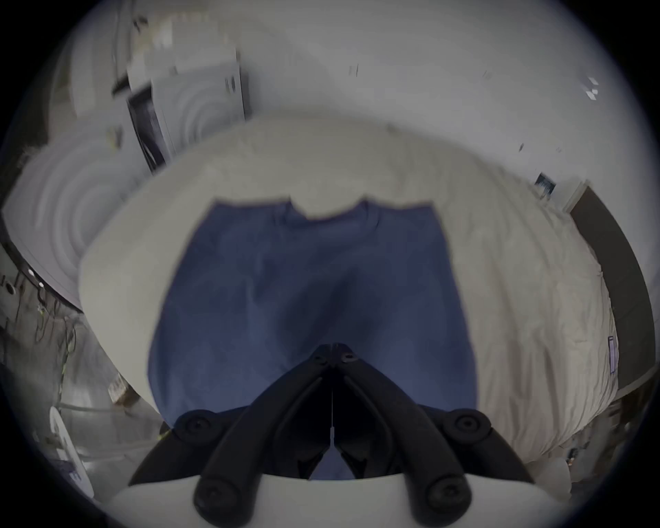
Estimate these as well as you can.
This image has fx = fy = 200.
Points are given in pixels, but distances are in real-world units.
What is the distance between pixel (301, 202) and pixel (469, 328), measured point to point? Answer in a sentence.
I get 30.9cm.
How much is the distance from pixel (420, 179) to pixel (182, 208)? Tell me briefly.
Straight line: 50.0cm.
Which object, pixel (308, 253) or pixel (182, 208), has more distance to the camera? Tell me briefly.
pixel (182, 208)
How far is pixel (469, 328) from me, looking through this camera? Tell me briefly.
Estimated at 20.3cm.
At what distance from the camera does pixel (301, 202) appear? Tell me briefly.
30.6cm, roughly.
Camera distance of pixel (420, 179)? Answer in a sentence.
Pixel (420, 179) sits about 38.4cm away.
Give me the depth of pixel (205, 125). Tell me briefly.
About 62.3cm from the camera.
